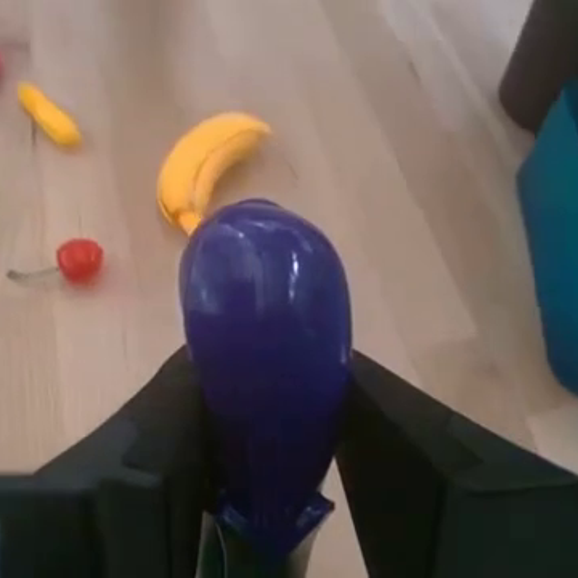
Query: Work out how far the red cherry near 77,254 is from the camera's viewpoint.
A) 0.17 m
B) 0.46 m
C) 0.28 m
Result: C) 0.28 m
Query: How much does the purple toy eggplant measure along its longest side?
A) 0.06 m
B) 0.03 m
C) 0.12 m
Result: A) 0.06 m
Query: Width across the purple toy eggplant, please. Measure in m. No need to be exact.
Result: 0.02 m.
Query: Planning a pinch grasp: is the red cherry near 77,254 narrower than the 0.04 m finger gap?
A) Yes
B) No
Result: A) Yes
